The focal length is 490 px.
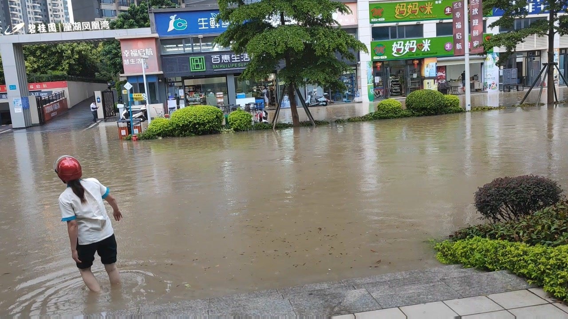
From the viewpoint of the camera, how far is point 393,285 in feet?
12.8

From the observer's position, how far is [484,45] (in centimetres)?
2170

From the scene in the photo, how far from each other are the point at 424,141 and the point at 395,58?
23232mm

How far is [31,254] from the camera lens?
20.0ft

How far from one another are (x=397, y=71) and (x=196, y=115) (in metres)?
21.1

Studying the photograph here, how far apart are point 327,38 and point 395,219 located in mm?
13170

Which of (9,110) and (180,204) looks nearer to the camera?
(180,204)

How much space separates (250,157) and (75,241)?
8.55 m

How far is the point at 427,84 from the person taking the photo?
3488cm

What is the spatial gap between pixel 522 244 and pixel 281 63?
94.6ft

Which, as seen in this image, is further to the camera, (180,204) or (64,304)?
(180,204)

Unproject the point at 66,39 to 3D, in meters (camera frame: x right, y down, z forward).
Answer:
(-12.97, -7.18, 29.19)

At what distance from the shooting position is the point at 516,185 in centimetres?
537

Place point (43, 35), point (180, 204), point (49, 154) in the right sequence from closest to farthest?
point (180, 204) → point (49, 154) → point (43, 35)

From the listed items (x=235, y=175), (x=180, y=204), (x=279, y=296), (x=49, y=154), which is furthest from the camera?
(x=49, y=154)

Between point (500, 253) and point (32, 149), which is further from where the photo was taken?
point (32, 149)

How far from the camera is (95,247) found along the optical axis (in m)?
4.57

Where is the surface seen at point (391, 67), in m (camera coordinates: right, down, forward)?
(7.86, -6.76, 35.94)

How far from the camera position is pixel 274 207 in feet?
25.0

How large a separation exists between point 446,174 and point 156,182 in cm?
576

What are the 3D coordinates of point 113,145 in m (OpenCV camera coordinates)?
(-6.36, -0.54, 18.31)

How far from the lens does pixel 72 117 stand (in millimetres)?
35594

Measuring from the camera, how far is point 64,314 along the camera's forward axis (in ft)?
13.9
